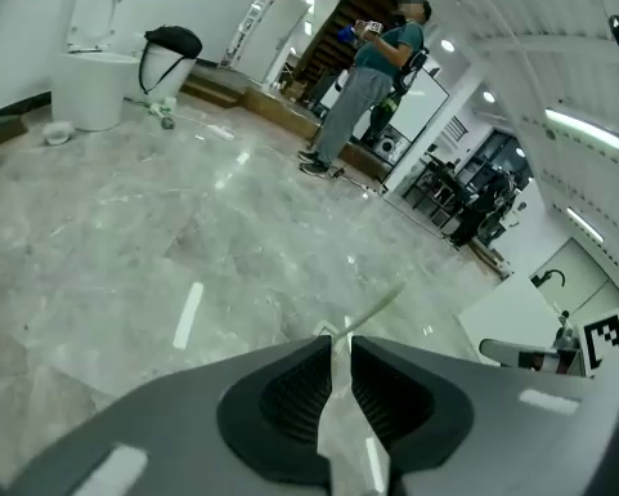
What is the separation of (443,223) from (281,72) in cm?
538.4

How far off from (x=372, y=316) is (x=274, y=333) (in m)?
0.436

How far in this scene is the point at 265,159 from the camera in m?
1.391

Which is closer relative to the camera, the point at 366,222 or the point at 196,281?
the point at 196,281

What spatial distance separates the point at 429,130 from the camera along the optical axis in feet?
7.703

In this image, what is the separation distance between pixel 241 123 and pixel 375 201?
65.29 inches

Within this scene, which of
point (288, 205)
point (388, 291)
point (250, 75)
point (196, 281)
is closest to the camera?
point (196, 281)

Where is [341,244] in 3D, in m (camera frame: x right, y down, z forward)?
(0.179, -0.022, 1.071)

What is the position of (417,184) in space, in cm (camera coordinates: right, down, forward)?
(194.8, -116.8, 309.5)

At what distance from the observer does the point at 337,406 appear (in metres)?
0.454

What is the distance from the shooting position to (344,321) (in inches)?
27.52

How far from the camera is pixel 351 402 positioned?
47.5 centimetres

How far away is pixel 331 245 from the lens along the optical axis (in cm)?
101.3

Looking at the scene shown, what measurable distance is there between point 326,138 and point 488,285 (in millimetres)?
3518

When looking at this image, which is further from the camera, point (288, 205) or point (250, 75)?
point (250, 75)

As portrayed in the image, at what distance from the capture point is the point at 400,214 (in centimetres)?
226.8

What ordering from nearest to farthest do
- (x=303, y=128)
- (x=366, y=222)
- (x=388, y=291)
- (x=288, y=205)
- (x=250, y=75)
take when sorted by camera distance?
(x=388, y=291), (x=288, y=205), (x=366, y=222), (x=303, y=128), (x=250, y=75)

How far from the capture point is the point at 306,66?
3.520 metres

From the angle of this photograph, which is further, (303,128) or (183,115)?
(303,128)

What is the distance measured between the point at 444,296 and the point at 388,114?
1611mm

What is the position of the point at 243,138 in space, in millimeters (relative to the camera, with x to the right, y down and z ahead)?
(-568, -905, 1485)

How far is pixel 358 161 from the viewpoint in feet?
9.069

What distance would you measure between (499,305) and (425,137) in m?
2.684
